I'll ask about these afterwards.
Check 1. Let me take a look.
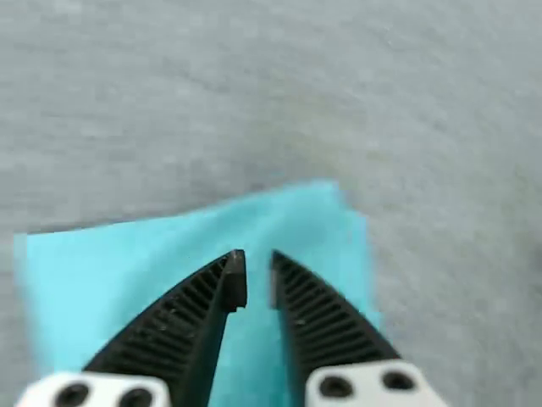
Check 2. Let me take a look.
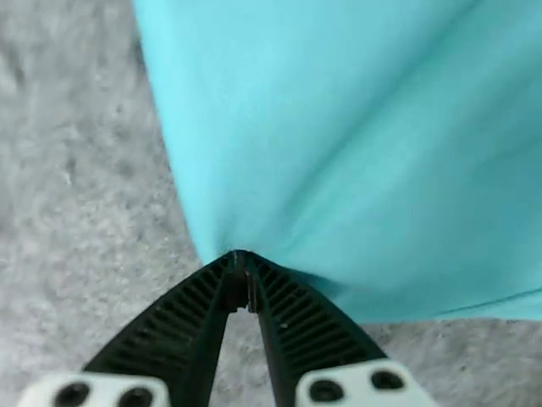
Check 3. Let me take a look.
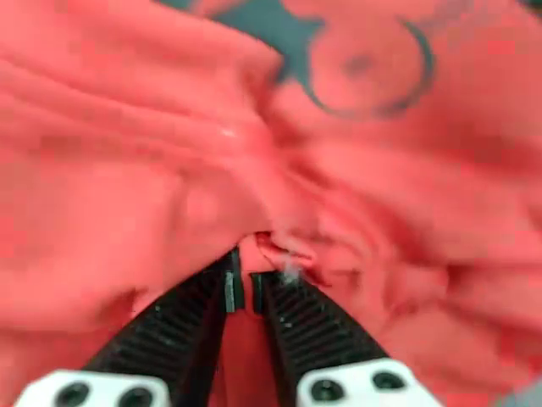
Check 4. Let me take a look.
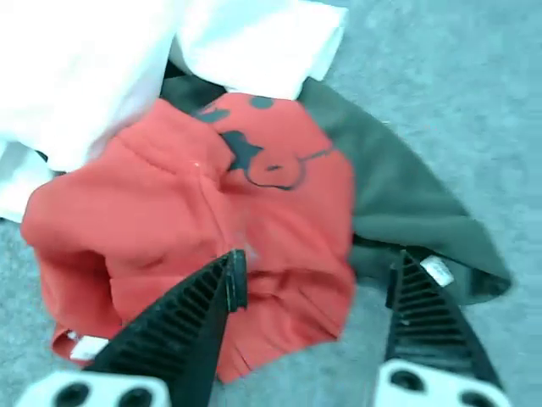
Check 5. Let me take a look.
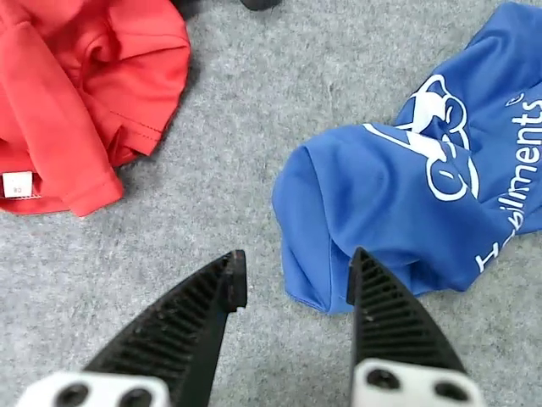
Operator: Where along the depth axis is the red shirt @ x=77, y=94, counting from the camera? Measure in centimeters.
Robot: Around 22.2 cm.
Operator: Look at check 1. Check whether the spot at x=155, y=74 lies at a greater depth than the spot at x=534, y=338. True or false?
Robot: False.
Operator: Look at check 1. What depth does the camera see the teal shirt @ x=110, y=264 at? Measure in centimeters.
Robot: Around 19.4 cm.
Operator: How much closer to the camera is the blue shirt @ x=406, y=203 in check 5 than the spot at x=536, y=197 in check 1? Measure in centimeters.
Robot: 8.6 cm.
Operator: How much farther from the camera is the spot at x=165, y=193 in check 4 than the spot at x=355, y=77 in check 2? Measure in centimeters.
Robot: 9.3 cm.
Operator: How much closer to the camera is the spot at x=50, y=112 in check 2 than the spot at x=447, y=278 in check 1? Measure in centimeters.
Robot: 13.8 cm.
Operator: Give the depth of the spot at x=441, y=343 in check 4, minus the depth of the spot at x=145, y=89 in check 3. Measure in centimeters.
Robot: -3.0 cm.
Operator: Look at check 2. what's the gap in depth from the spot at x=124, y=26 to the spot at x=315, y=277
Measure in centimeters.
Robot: Around 2.8 cm.
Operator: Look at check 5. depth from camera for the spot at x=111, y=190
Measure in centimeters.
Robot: Around 23.4 cm.
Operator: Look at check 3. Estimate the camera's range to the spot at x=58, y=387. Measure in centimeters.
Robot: Around 7.1 cm.
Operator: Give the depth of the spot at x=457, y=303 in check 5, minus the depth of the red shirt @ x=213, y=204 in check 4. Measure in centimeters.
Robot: 8.6 cm.
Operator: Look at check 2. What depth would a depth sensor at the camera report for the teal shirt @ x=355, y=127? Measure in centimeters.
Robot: Around 11.3 cm.
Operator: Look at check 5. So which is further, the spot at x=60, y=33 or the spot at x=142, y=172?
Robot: The spot at x=142, y=172.
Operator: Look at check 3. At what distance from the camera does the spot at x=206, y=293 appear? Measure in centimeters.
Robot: Around 10.8 cm.
